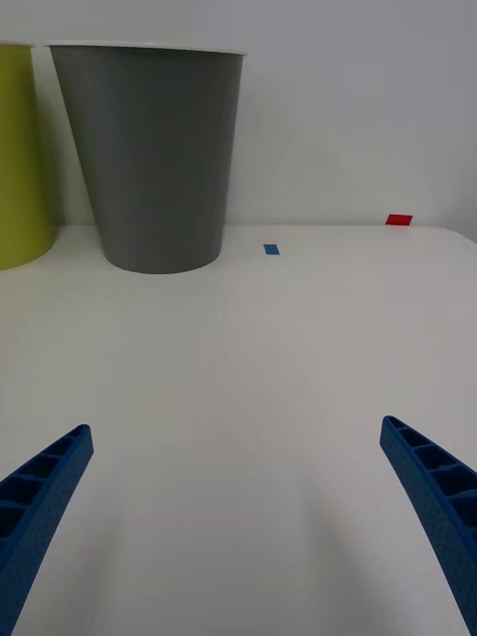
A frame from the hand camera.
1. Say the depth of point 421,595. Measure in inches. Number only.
7.4
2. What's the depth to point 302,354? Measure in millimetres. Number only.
348
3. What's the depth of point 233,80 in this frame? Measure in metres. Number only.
0.393
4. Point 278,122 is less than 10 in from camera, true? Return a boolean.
false
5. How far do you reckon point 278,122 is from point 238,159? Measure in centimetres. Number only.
7.6
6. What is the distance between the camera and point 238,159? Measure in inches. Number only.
22.9
